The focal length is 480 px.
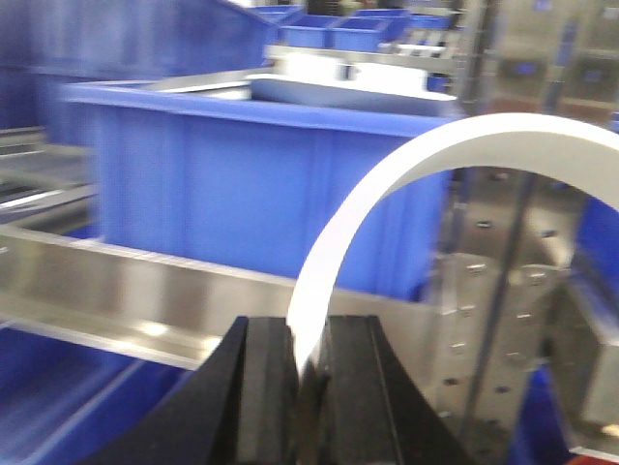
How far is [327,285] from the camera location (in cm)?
11.5

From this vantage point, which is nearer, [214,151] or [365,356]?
[365,356]

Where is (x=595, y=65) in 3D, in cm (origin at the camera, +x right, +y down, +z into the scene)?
(24.7, -12.1, 39.8)

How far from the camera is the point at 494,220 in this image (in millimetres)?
451

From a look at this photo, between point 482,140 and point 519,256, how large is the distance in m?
0.374

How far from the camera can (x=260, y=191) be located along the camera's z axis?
42.1 centimetres

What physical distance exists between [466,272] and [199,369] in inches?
16.37

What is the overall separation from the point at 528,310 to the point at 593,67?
235 mm

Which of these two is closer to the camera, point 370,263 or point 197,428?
point 197,428

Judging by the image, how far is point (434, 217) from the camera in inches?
16.09

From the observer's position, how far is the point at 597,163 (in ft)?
0.463

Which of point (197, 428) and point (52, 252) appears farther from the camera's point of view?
point (52, 252)

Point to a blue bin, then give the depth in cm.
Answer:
[243, 178], 42.2 cm

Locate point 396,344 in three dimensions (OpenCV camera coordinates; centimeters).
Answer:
(8.6, 11.7, 42.0)

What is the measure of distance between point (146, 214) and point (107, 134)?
8.4 centimetres

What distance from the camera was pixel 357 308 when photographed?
41.4cm

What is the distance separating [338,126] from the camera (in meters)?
0.369

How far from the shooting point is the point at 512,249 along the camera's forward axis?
1.516 ft
